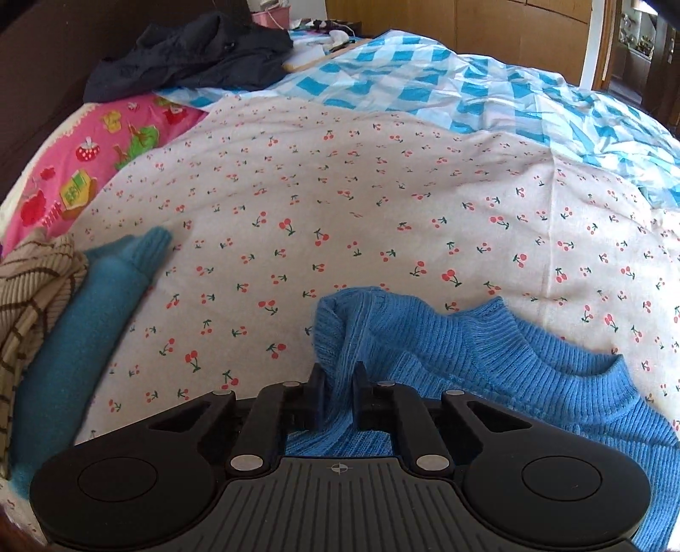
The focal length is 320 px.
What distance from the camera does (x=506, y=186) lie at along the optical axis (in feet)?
0.895

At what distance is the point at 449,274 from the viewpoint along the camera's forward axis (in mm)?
253

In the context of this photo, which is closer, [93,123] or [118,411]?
[118,411]

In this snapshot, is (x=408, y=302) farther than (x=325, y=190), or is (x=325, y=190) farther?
(x=325, y=190)

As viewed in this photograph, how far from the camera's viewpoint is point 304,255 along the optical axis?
0.278m

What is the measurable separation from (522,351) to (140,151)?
1.939 feet

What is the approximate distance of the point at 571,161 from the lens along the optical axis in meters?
0.306

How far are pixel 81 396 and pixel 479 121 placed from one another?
611 mm

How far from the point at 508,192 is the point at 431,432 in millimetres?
283

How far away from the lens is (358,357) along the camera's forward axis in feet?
0.477

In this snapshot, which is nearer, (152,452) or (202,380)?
(152,452)

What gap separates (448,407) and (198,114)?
0.648m

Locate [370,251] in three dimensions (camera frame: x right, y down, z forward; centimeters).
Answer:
(2.5, -3.7, 27.3)

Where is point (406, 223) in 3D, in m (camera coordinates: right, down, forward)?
(0.059, -0.064, 0.281)

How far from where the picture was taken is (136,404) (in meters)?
0.205

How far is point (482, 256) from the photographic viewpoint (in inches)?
10.06

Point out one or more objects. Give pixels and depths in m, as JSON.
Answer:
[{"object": "blue sweater", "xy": [489, 361], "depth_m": 0.191}, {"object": "pink printed pillow", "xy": [98, 170], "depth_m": 0.366}, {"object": "blue checked quilt", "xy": [489, 89], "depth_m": 0.487}]

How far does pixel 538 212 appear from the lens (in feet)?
0.874
